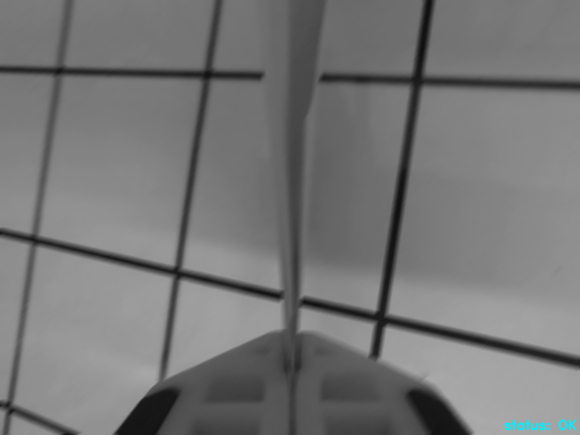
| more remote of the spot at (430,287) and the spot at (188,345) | The spot at (188,345) |
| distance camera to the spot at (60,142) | 8 in |
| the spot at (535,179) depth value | 5 in |
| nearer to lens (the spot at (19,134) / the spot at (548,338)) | The spot at (548,338) |
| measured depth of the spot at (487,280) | 5 in |
